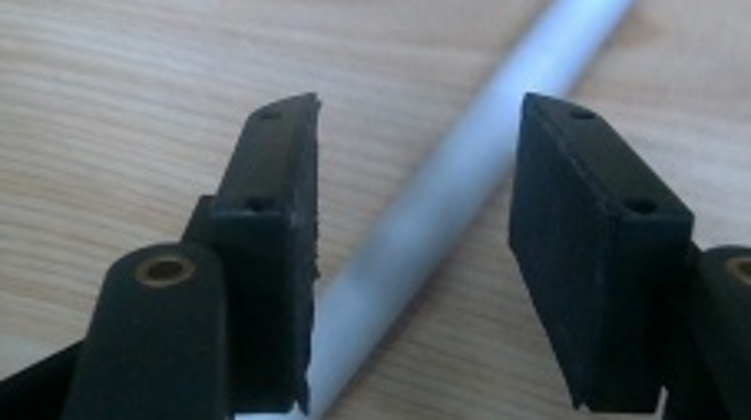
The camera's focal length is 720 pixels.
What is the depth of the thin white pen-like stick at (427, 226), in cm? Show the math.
True size ≈ 1.2 cm
Edges: (395, 201), (450, 244)
Size in the image = √((450 - 395)² + (244 - 201)²) = 70 px
Distance from the camera = focal length · true size / size in the image = 720 · 1.2 / 70 = 12.3 cm
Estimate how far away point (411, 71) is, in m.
0.145
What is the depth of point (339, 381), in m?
0.122
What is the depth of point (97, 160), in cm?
14.2
